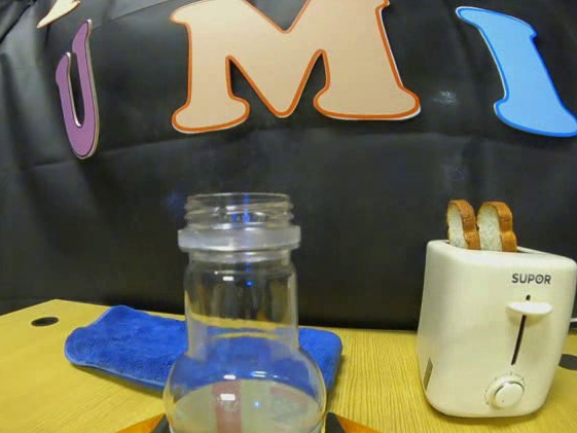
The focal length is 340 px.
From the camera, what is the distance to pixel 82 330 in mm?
350

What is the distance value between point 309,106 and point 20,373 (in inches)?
22.69

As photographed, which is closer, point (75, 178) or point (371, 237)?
point (371, 237)

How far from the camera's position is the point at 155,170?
20.85 inches

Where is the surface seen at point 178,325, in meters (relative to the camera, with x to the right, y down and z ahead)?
(-0.150, 0.165, 0.404)

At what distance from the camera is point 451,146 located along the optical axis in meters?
0.413

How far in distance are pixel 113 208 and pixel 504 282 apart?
0.608 meters

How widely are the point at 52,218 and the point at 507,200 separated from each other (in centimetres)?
86.0

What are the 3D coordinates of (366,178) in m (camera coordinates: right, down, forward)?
(0.108, -0.062, 0.445)

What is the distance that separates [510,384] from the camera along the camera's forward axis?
0.183 m

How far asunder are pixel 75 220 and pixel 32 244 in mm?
198

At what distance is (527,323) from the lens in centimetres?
19.1

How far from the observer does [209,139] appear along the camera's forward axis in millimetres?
499

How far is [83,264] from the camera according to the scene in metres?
0.589

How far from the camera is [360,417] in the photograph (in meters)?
0.236

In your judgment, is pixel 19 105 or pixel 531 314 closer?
pixel 531 314

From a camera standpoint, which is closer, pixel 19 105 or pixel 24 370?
pixel 24 370

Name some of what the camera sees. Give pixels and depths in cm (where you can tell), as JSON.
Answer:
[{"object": "wooden table", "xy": [11, 385], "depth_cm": 23.3}, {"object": "clear water bottle", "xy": [243, 395]}, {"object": "folded blue towel", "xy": [124, 344], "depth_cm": 31.2}, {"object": "white toaster", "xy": [495, 333], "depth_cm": 20.2}]
